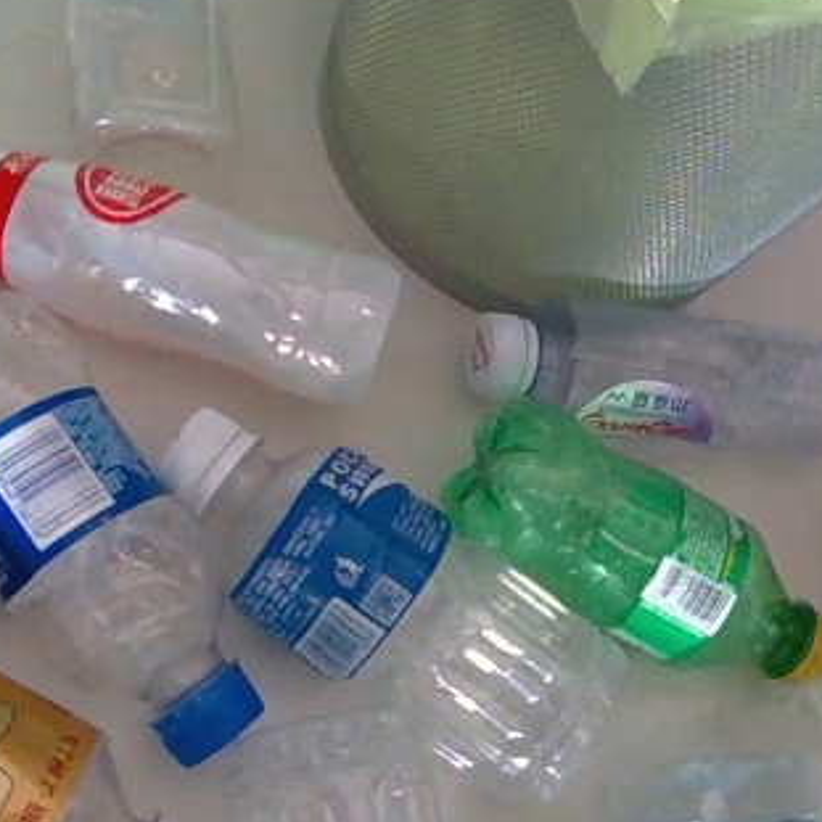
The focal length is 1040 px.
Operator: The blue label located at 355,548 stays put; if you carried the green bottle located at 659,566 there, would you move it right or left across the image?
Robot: left
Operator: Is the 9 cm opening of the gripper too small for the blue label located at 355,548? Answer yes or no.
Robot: no
